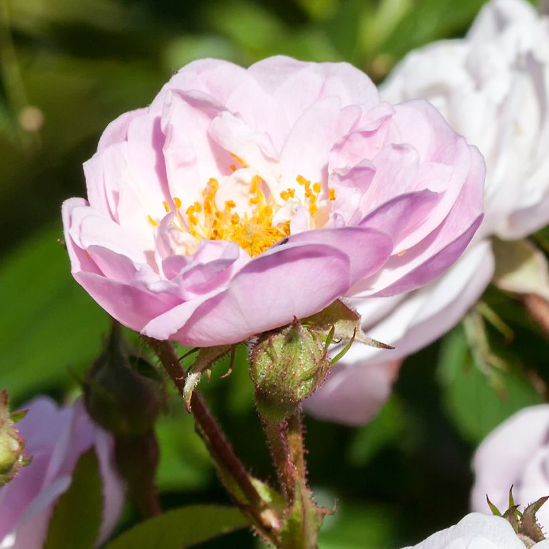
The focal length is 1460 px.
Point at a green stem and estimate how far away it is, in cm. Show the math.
Location: (221, 447)
Opposite edges: (150, 339), (275, 543)
Span in the image = sqrt((275 - 150)^2 + (543 - 339)^2) = 239 px
Actual span: about 3.9 cm
Depth = focal length * actual span / span in the image = 1460 * 3.9 / 239 = 23.8 cm
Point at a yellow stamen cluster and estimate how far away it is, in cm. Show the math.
Location: (245, 224)
Opposite edges: (152, 225), (335, 199)
Span in the image = sqrt((335 - 152)^2 + (225 - 199)^2) = 185 px
Actual span: about 3.1 cm
Depth = focal length * actual span / span in the image = 1460 * 3.1 / 185 = 24.5 cm
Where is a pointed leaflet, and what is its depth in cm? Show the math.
Location: (343, 324)
Opposite edges: (317, 312), (392, 347)
Span in the image = sqrt((392 - 317)^2 + (347 - 312)^2) = 83 px
Actual span: about 1.3 cm
Depth = focal length * actual span / span in the image = 1460 * 1.3 / 83 = 22.9 cm
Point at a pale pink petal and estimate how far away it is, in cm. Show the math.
Location: (270, 295)
Opposite edges: (163, 335), (346, 257)
Span in the image = sqrt((346 - 163)^2 + (335 - 257)^2) = 199 px
Actual span: about 2.9 cm
Depth = focal length * actual span / span in the image = 1460 * 2.9 / 199 = 21.3 cm
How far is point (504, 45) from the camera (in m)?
0.316
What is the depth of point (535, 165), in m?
0.309
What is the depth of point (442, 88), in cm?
31.9
